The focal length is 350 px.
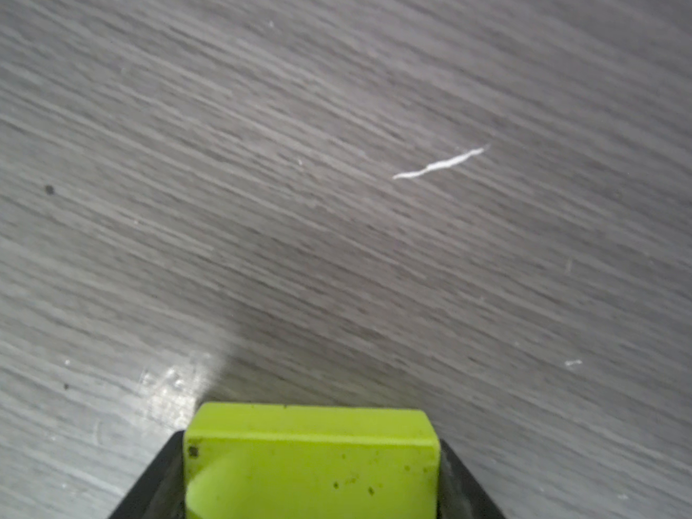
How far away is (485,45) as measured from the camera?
0.087 metres

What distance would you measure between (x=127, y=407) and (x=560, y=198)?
124 mm

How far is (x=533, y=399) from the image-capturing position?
0.097 m

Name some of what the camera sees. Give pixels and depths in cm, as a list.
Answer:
- green block (310,482): 8.2 cm
- table (331,155): 8.8 cm

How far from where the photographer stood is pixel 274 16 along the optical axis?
8.4 cm

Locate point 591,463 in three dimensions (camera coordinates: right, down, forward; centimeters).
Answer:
(6.6, 5.1, 10.0)

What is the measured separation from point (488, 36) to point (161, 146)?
84 mm

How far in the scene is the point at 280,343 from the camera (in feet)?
0.306

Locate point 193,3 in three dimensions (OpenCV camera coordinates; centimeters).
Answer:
(-3.7, -5.8, 8.3)

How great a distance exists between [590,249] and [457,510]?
66 mm

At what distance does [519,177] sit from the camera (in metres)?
0.091

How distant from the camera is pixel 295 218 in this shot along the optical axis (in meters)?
0.090

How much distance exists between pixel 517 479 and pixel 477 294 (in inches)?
1.95

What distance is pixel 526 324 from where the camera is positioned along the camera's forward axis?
9.5 centimetres

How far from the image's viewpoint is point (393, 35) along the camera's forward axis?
8.6cm
